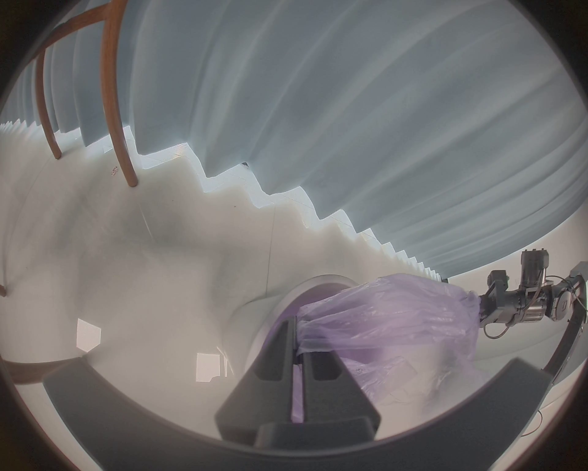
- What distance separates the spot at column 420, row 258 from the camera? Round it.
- The spot at column 420, row 258 sits about 0.96 meters away.
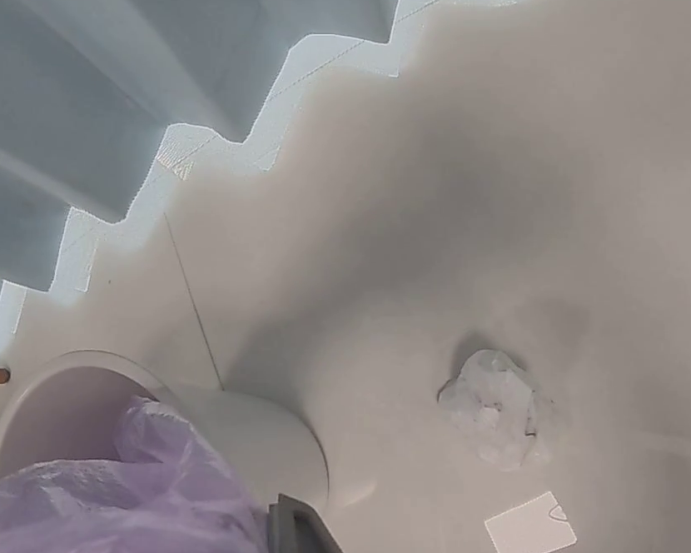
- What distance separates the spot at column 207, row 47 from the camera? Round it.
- The spot at column 207, row 47 sits about 0.40 meters away.
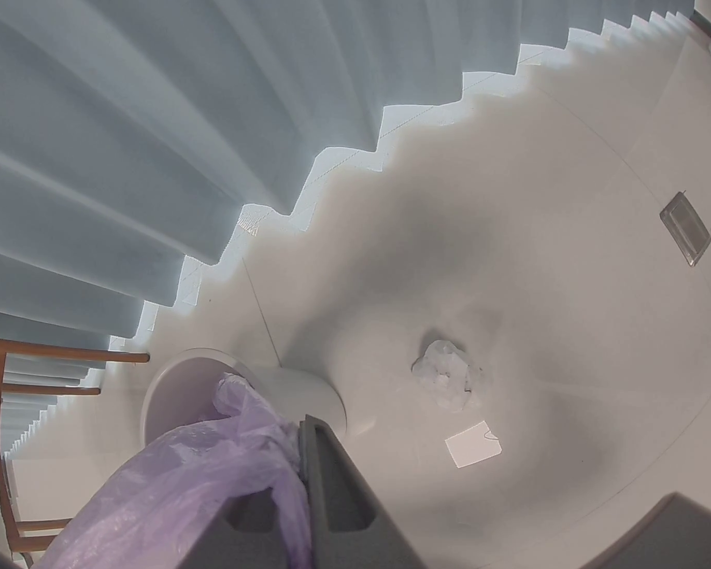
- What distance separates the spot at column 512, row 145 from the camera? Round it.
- The spot at column 512, row 145 sits about 0.46 meters away.
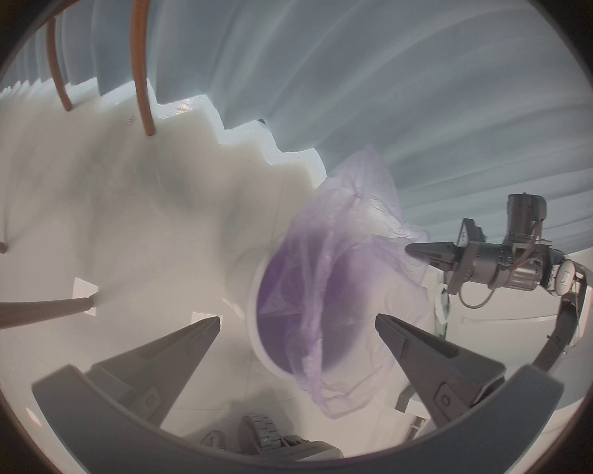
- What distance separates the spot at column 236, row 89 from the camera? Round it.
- The spot at column 236, row 89 sits about 0.27 meters away.
